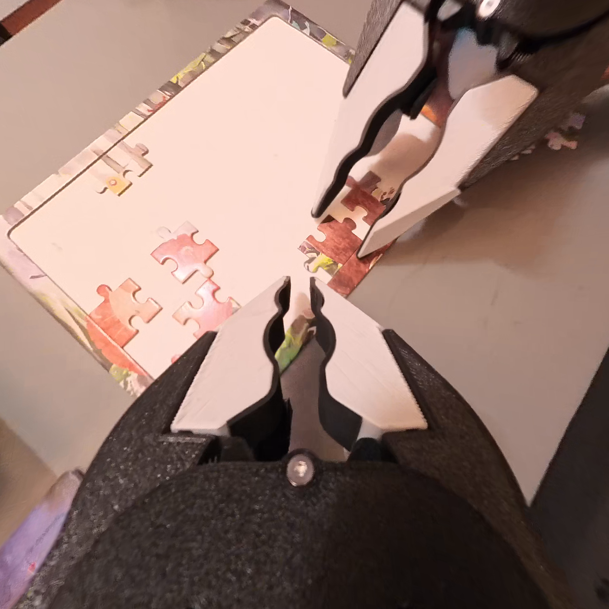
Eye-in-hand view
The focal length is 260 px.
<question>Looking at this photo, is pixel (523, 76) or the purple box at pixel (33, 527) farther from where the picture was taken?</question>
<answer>The purple box at pixel (33, 527)</answer>
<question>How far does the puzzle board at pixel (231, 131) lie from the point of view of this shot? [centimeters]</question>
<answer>19.4 centimeters</answer>
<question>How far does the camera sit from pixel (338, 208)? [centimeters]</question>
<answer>18.4 centimeters</answer>
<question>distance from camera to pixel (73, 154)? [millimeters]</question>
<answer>188 millimeters</answer>
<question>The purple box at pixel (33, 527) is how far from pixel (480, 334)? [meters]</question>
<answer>0.281 meters</answer>
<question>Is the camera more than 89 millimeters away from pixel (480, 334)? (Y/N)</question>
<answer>Y</answer>
